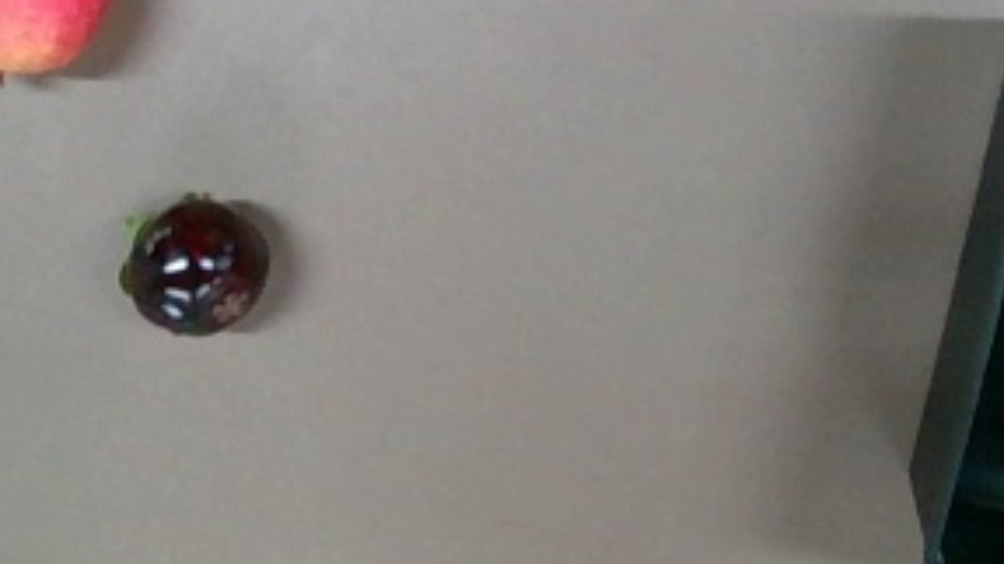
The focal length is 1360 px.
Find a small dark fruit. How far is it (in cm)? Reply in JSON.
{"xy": [194, 274], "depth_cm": 58.4}
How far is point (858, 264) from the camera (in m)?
0.62
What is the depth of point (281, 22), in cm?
61.6
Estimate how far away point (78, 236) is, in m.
0.63
